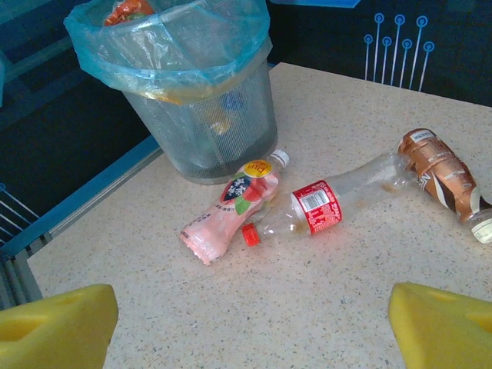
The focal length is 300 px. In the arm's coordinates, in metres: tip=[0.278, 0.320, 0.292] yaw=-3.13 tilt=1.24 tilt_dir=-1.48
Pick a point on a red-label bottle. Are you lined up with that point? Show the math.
Red-label bottle: pixel (323, 206)
Going straight down, the gripper lands: below the image
Error right in the image ~ 0.045 m
Error up in the image ~ 0.208 m
Image right, in the arm's axes = (cos(yaw), sin(yaw)) = (cos(-3.13), sin(-3.13)) = (-1.000, -0.012)
Image up, in the arm's axes = (-sin(yaw), cos(yaw)) = (0.012, -1.000)
Move = error right * image right + error up * image up = 0.045 * (-1.000, -0.012) + 0.208 * (0.012, -1.000) = (-0.043, -0.209) m
New position = tip + move = (0.278, 0.320) + (-0.043, -0.209) = (0.235, 0.111) m
Length of the move = sqrt((-0.043)**2 + (-0.209)**2) = 0.213 m
Lined up (within 0.02 m)? 0.213 >= 0.02, so no
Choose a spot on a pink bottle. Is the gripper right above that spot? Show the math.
Pink bottle: pixel (231, 206)
Going straight down, the gripper lands: below the image
Error right in the image ~ -0.074 m
Error up in the image ~ 0.230 m
Image right, in the arm's axes = (cos(yaw), sin(yaw)) = (cos(-3.13), sin(-3.13)) = (-1.000, -0.012)
Image up, in the arm's axes = (-sin(yaw), cos(yaw)) = (0.012, -1.000)
Move = error right * image right + error up * image up = -0.074 * (-1.000, -0.012) + 0.230 * (0.012, -1.000) = (0.077, -0.229) m
New position = tip + move = (0.278, 0.320) + (0.077, -0.229) = (0.355, 0.091) m
Length of the move = sqrt(0.077**2 + (-0.229)**2) = 0.242 m
Lined up (within 0.02 m)? 0.242 >= 0.02, so no
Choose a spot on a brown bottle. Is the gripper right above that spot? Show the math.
Brown bottle: pixel (437, 173)
Going straight down, the gripper lands: below the image
Error right in the image ~ 0.194 m
Error up in the image ~ 0.236 m
Image right, in the arm's axes = (cos(yaw), sin(yaw)) = (cos(-3.13), sin(-3.13)) = (-1.000, -0.012)
Image up, in the arm's axes = (-sin(yaw), cos(yaw)) = (0.012, -1.000)
Move = error right * image right + error up * image up = 0.194 * (-1.000, -0.012) + 0.236 * (0.012, -1.000) = (-0.191, -0.238) m
New position = tip + move = (0.278, 0.320) + (-0.191, -0.238) = (0.087, 0.082) m
Length of the move = sqrt((-0.191)**2 + (-0.238)**2) = 0.305 m
Lined up (within 0.02 m)? 0.305 >= 0.02, so no
